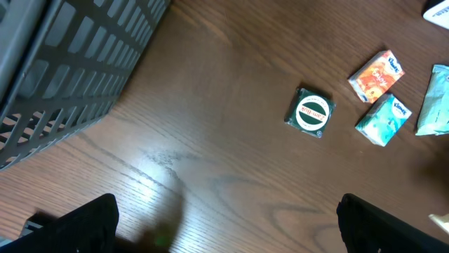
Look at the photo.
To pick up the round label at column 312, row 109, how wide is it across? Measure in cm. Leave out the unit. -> 5.3
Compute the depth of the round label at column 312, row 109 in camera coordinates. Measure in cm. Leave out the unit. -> 36.2
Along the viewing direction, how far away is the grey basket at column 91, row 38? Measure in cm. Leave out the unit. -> 17.3
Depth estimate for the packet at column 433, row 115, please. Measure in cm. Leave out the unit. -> 39.3
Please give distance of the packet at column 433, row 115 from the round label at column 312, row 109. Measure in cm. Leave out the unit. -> 22.7
